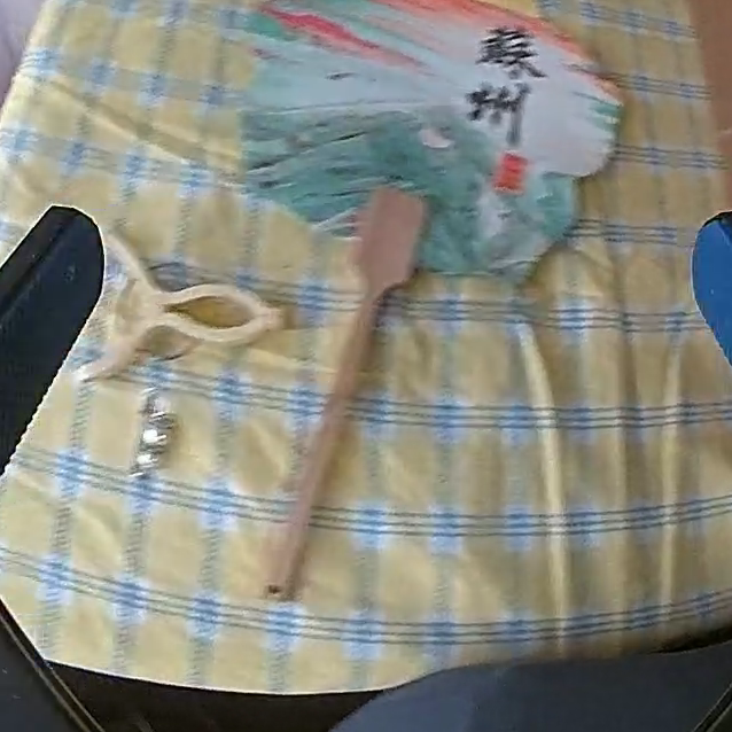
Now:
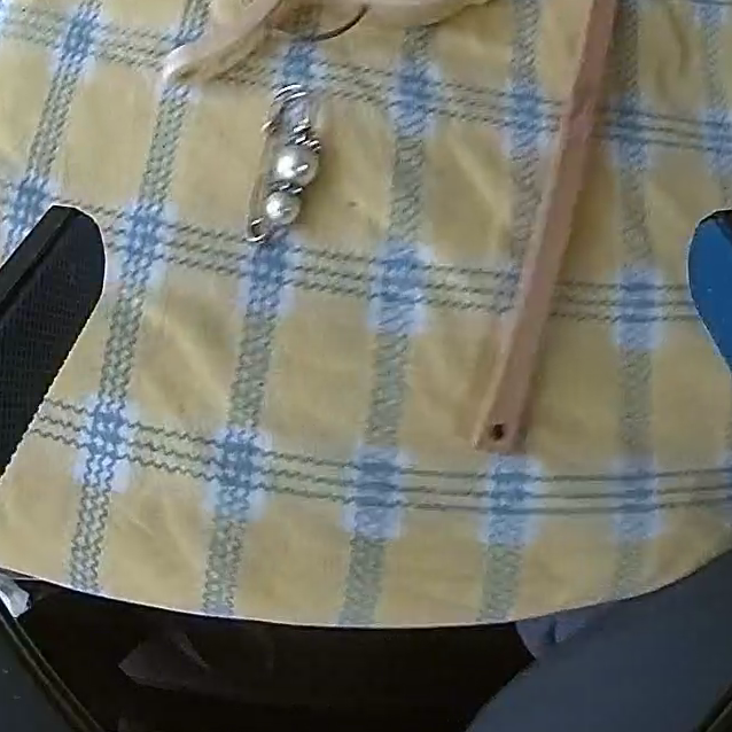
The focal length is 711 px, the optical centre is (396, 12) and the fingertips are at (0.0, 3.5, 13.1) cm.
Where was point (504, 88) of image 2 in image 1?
[288, 388]
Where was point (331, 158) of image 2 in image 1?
[179, 430]
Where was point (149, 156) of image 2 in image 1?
[72, 421]
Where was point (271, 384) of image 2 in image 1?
[147, 553]
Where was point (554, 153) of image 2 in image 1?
[319, 429]
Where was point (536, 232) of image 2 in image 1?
[302, 478]
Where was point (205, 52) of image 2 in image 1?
[102, 367]
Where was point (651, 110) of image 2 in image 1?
[393, 400]
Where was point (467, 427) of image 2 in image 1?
[258, 585]
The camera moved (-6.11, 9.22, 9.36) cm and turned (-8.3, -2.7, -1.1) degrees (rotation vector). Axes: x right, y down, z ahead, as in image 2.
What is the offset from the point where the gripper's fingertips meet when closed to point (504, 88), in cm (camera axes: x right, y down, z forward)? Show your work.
Match in image 1: (288, 388)
Lens distortion: too large to triangulate
Depth ≈ 18.2 cm
Right of the camera = (x - centre x) × depth / focal length = (504 - 396) × 18.2 / 711 = 2.8 cm
Down from the camera = (y - centre y) × depth / focal length = (88 - 12) × 18.2 / 711 = 1.9 cm
Offset = (right, down, depth) - fingertips = (2.8, 1.9, 18.2) - (0.0, 3.5, 13.1) = (2.8, -1.6, 5.1) cm
Between the fingers? no
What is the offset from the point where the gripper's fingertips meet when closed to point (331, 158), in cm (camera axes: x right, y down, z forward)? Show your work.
Match in image 1: (179, 430)
Lens distortion: too large to triangulate
Depth ≈ 16.5 cm
Right of the camera = (x - centre x) × depth / focal length = (331 - 396) × 16.5 / 711 = -1.5 cm
Down from the camera = (y - centre y) × depth / focal length = (158 - 12) × 16.5 / 711 = 3.4 cm
Offset = (right, down, depth) - fingertips = (-1.5, 3.4, 16.5) - (0.0, 3.5, 13.1) = (-1.5, -0.1, 3.4) cm
Between the fingers? no
